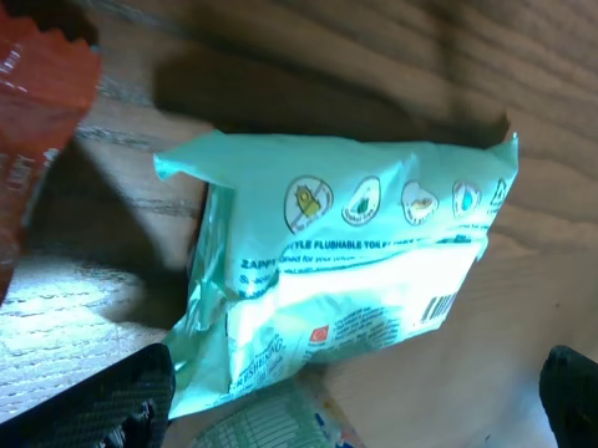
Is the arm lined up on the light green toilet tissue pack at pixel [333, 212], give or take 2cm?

Nope

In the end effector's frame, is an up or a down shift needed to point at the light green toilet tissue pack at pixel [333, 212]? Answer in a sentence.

Move the gripper up.

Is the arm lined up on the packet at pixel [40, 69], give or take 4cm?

Nope

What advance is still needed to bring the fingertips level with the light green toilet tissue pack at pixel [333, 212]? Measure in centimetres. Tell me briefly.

1.7cm more.

